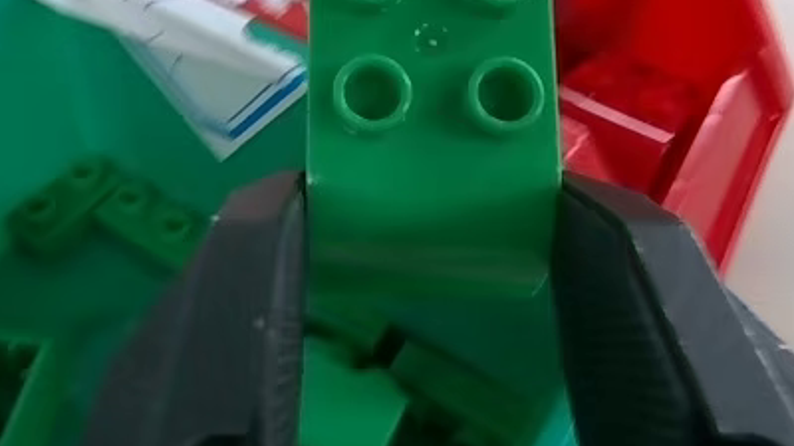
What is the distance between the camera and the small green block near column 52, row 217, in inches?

8.0

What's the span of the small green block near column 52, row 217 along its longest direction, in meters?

0.031

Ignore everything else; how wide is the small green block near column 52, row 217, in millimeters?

16

